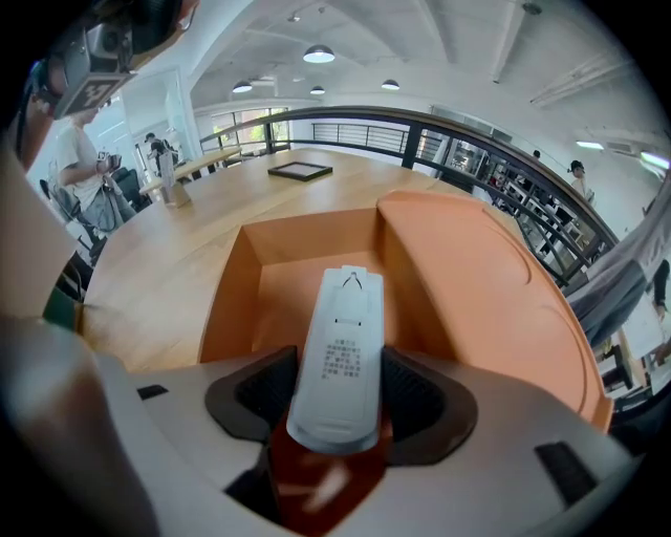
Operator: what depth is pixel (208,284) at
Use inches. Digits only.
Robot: 5.7
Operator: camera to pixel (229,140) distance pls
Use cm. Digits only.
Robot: 424.9
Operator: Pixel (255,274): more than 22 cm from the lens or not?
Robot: No
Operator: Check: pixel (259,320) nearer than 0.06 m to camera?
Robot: No
